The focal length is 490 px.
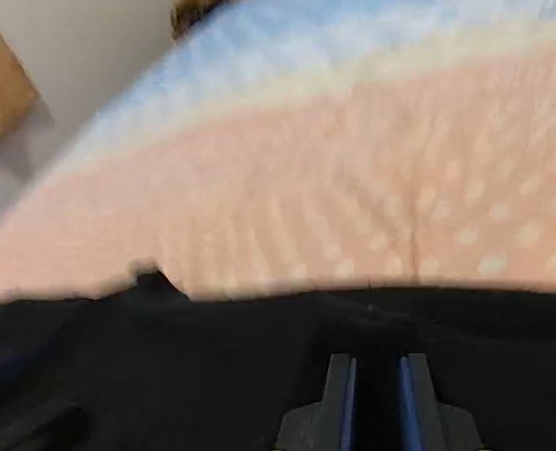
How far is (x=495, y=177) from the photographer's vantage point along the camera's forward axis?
0.211m

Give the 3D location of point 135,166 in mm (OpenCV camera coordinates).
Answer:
(-163, -67, 538)

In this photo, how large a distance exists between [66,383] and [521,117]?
301 millimetres

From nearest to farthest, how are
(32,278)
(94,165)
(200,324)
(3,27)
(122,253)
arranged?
1. (200,324)
2. (122,253)
3. (32,278)
4. (94,165)
5. (3,27)

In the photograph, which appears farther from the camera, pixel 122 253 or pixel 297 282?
pixel 122 253

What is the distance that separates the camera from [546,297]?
0.480ft

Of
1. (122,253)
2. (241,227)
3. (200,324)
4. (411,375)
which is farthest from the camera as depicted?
(122,253)

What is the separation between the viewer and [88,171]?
668 mm

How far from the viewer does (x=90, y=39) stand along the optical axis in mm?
1761

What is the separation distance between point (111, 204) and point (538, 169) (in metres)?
0.403

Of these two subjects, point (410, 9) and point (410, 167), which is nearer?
point (410, 167)

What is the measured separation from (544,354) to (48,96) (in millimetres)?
1861

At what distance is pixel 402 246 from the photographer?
210 mm

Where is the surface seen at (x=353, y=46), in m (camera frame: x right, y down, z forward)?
(0.073, -0.187, 0.480)

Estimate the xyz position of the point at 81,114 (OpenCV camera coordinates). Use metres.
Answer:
(-0.770, -0.424, 1.749)

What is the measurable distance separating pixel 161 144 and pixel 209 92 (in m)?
0.109

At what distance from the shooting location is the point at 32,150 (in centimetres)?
160.5

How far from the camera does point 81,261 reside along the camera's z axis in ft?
1.363

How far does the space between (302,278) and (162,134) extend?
1.315 feet

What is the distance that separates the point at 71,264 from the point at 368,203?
0.296m

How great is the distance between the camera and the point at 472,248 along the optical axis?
186mm

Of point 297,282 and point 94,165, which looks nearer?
point 297,282

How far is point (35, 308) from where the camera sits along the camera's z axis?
355 millimetres
